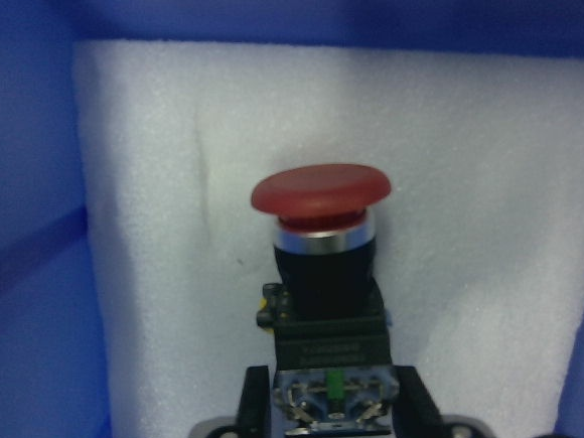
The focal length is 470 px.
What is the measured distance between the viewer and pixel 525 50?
14.1 centimetres

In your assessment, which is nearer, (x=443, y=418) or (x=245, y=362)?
(x=443, y=418)

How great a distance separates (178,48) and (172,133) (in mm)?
25

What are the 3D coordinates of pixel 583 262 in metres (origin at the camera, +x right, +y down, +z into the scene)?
(0.098, 0.015, 0.157)

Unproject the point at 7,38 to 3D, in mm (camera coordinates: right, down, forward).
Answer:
(-70, -44, 115)

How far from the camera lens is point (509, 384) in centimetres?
16.9

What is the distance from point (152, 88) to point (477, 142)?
4.00 inches

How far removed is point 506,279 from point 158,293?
11.8 cm

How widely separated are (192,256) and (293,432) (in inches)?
2.56

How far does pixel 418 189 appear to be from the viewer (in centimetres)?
15.0

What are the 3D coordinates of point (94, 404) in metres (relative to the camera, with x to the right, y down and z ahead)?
(-0.069, 0.065, 0.162)

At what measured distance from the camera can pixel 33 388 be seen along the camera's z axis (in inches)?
5.07

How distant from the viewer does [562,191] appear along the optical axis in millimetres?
150

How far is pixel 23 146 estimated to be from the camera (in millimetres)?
122

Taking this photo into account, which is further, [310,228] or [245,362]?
[245,362]

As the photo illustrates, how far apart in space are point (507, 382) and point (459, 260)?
0.172 ft

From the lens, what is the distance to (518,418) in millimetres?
173

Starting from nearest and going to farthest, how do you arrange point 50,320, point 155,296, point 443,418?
1. point 443,418
2. point 50,320
3. point 155,296

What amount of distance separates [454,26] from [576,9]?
3.2cm

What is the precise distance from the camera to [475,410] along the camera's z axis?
0.171 m

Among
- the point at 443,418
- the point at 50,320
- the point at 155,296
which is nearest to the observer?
the point at 443,418

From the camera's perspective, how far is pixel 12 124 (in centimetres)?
11.8

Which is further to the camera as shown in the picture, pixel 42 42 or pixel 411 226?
pixel 411 226
